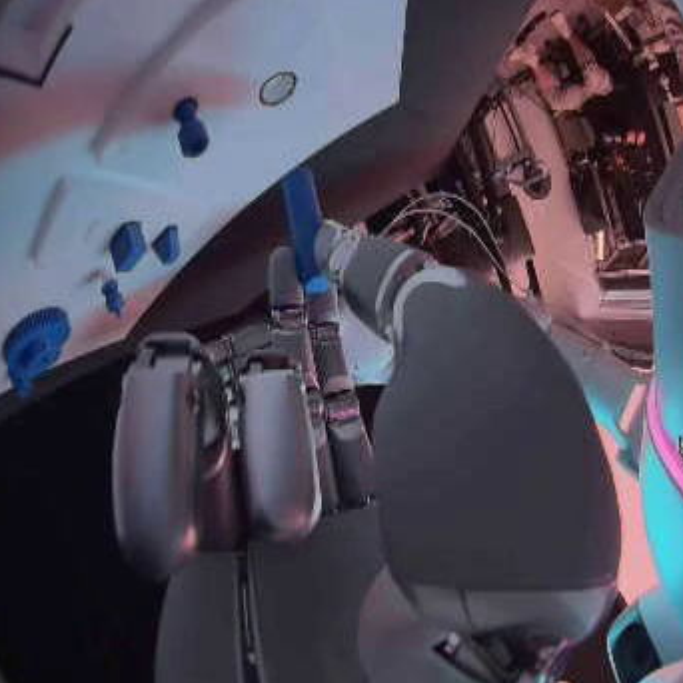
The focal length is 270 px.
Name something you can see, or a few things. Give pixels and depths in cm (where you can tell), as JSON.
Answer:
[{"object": "blue peg", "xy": [302, 216]}, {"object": "short blue pin", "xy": [188, 122], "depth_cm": 10.0}]

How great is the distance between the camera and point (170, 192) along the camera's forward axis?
0.490 feet

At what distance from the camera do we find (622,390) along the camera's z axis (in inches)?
10.06

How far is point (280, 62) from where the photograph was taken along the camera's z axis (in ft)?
0.37

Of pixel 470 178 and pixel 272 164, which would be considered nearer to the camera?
pixel 272 164

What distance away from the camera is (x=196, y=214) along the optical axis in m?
0.20

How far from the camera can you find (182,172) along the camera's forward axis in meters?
0.14

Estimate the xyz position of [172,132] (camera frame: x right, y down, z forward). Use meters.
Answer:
(-0.088, -0.083, 0.109)

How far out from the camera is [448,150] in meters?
0.43

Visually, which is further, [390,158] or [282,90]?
[390,158]

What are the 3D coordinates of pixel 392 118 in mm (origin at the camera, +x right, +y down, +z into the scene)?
(45, -181, 235)

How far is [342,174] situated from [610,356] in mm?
457

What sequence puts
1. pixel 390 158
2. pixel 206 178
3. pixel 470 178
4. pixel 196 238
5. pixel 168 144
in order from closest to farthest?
pixel 168 144
pixel 206 178
pixel 196 238
pixel 390 158
pixel 470 178

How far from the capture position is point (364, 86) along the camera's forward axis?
0.17 m

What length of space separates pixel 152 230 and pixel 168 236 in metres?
0.01

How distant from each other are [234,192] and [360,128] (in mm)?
123

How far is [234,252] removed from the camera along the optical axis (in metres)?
0.34

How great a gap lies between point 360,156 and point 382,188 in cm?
19.8
